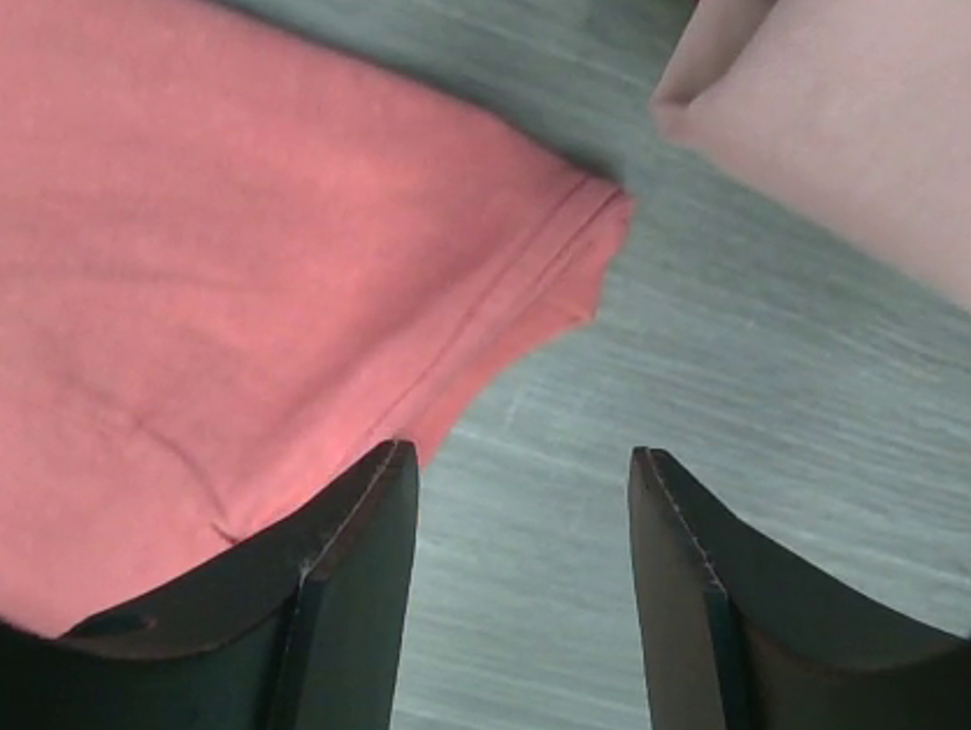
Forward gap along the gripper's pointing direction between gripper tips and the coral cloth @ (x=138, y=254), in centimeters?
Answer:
7.1 cm
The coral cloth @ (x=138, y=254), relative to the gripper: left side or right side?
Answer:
left
